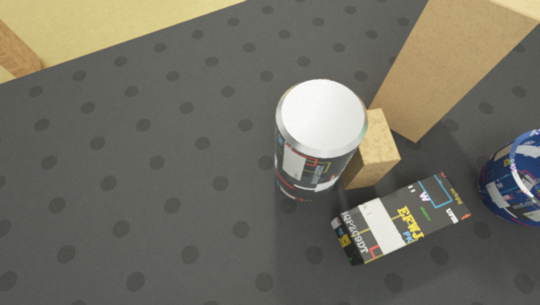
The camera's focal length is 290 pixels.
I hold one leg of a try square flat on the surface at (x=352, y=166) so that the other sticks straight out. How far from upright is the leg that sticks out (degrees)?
90 deg
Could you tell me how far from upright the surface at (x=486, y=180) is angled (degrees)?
11 deg
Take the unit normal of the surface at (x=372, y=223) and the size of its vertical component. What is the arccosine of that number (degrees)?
0 deg
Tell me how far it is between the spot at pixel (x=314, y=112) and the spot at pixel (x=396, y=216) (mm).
125 millimeters
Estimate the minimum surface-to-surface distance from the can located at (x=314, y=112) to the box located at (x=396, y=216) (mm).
26 millimeters
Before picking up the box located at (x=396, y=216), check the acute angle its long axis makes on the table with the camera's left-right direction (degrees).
22 deg
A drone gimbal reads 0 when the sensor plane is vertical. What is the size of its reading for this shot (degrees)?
66 deg
